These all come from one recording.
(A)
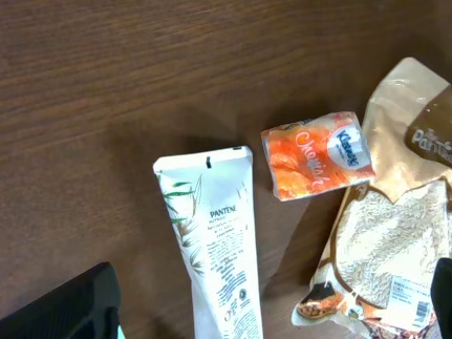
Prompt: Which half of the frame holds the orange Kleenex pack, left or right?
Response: Right.

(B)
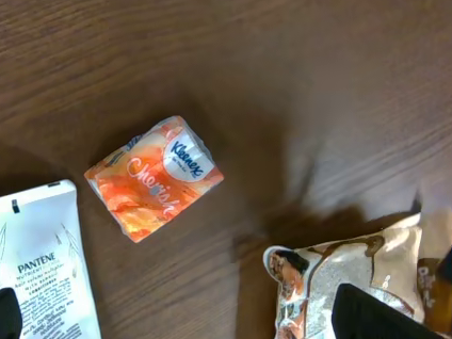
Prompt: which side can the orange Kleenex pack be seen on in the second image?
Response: Left.

